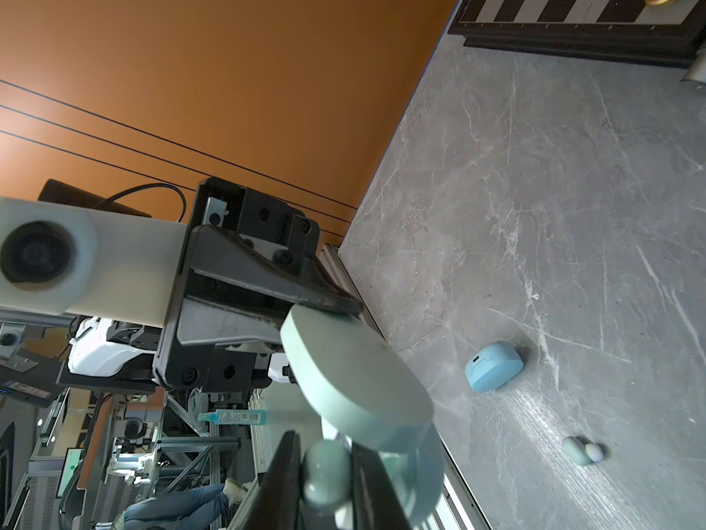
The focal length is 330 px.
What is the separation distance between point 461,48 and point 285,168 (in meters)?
0.364

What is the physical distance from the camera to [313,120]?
63.4 centimetres

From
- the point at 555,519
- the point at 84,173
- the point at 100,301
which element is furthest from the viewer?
the point at 84,173

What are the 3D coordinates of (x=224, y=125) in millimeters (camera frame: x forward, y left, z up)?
(583, 239, 240)

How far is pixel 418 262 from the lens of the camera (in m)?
0.516

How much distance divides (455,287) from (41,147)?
69.0 centimetres

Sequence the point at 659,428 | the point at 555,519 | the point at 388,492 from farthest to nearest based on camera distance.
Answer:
1. the point at 555,519
2. the point at 659,428
3. the point at 388,492

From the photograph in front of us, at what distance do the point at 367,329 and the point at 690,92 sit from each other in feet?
1.170

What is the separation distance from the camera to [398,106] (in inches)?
26.61

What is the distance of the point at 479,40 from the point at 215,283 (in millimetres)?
519

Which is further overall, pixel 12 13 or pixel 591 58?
pixel 12 13

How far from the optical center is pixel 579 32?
33.7 cm

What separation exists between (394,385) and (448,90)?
21.63 inches

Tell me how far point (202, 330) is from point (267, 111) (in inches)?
21.90

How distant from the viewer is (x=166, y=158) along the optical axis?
57.7cm

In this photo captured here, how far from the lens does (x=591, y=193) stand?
33.6 centimetres

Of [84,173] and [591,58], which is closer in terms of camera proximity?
[591,58]

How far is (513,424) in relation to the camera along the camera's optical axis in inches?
13.95

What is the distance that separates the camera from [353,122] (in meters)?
0.662

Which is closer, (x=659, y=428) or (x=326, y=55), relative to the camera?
(x=659, y=428)

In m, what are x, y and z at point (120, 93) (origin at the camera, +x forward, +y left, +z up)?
(0.504, 0.383, 0.264)

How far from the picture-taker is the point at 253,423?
2.835 feet

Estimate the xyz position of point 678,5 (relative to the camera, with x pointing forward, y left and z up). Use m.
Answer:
(0.275, -0.253, 0.190)
